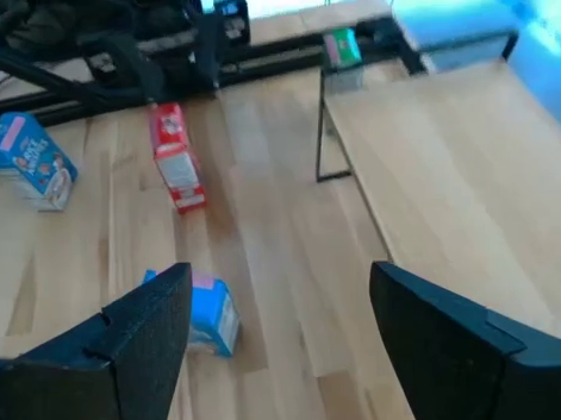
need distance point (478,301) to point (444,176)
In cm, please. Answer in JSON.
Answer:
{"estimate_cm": 11.4}
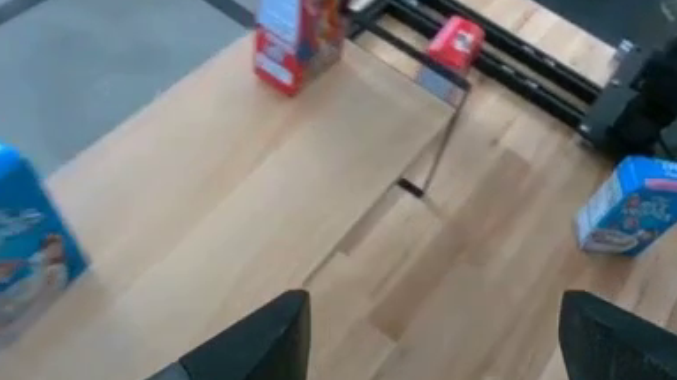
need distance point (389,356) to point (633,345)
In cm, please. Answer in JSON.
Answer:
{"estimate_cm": 48.2}
